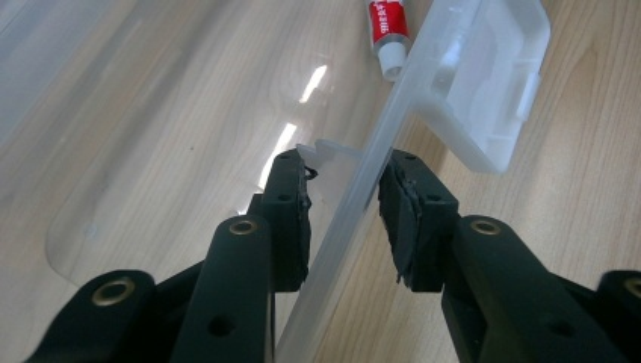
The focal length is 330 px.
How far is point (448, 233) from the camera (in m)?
0.08
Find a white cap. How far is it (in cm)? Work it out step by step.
Pixel: (392, 50)
Edges: (392, 43), (392, 80)
Span in pixels = 80 - 43 = 37 px
Physical span: about 2.0 cm
Distance = focal length * physical span / span in pixels = 330 * 2.0 / 37 = 17.8 cm
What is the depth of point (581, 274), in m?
0.15
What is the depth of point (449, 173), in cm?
17.0
